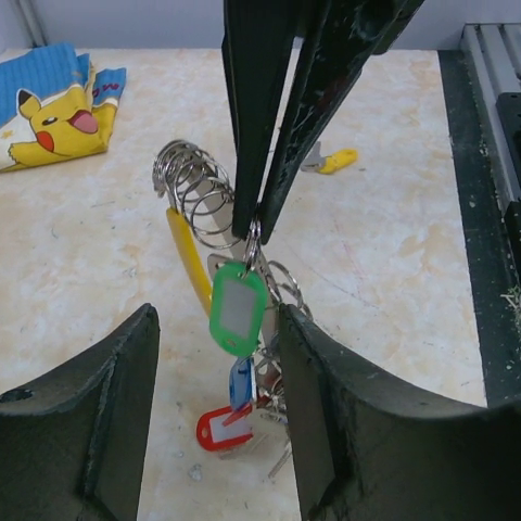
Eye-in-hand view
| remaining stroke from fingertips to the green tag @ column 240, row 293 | 0.010 metres |
